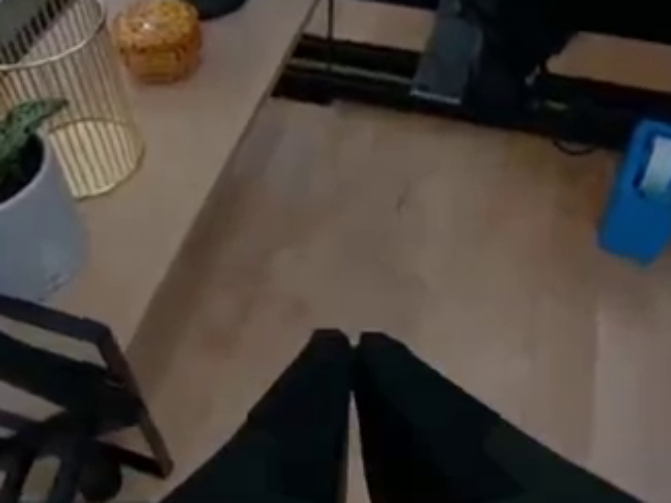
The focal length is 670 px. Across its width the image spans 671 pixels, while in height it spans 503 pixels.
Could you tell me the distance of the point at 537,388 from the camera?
0.49 m

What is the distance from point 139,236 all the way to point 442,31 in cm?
45.8

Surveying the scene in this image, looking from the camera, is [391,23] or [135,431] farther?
[391,23]

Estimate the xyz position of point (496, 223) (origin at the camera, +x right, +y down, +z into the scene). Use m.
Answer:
(0.139, -0.024, 0.591)

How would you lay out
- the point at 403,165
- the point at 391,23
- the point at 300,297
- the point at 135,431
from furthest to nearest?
the point at 391,23 > the point at 403,165 > the point at 300,297 > the point at 135,431

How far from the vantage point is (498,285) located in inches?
21.67

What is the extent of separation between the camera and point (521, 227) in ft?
1.93

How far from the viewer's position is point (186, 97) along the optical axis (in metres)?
0.47

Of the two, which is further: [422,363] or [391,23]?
[391,23]

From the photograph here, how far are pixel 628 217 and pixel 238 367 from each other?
0.33 m

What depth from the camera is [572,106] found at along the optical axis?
2.143 feet

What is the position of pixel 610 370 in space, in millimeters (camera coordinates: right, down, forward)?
(200, 87, 504)

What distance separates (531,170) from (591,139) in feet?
0.23

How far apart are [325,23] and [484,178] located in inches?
10.56

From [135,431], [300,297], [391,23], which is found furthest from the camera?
[391,23]

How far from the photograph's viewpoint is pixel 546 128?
652mm

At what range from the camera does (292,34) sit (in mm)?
515

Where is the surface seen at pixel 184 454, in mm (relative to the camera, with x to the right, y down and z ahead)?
(-105, 141, 457)

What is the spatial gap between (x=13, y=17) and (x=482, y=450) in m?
0.39

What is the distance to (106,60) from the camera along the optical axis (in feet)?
1.22

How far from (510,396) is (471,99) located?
0.981ft

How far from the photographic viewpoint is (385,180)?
0.62m

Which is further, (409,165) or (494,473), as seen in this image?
(409,165)
